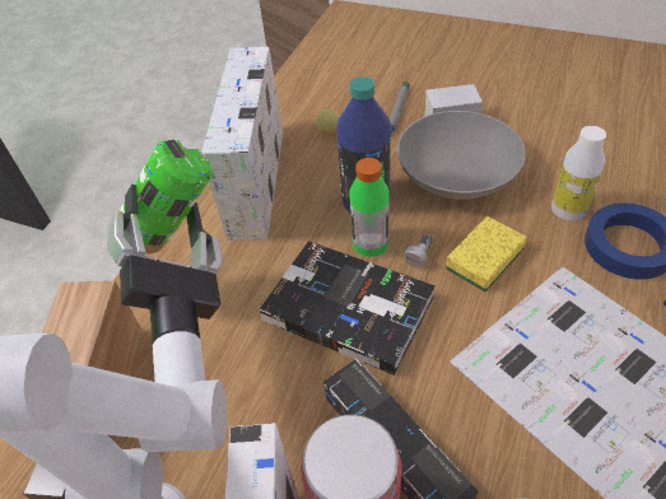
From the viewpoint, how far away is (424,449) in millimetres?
585

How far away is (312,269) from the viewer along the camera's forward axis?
0.768m

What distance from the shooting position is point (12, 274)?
72.51 inches

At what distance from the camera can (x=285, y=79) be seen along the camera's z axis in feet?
3.595

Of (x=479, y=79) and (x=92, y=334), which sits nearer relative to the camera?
(x=92, y=334)

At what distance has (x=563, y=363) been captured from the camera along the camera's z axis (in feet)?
2.240

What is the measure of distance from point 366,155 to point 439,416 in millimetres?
334

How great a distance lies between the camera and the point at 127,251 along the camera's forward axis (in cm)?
57.2

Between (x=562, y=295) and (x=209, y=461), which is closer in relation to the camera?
(x=209, y=461)

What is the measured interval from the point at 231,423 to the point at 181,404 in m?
0.208

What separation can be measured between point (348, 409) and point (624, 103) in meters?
0.717

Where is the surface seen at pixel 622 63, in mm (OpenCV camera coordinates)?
(512, -330, 1063)

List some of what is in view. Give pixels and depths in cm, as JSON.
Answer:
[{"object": "box", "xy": [245, 144], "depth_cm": 72.9}, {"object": "bolt", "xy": [418, 252], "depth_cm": 76.7}]

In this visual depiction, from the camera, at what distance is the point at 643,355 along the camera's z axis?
2.239 ft

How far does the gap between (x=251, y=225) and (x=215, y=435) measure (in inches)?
14.99

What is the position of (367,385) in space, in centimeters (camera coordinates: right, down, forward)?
(3.6, 14.3, 63.5)

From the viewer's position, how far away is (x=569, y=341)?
0.701 metres
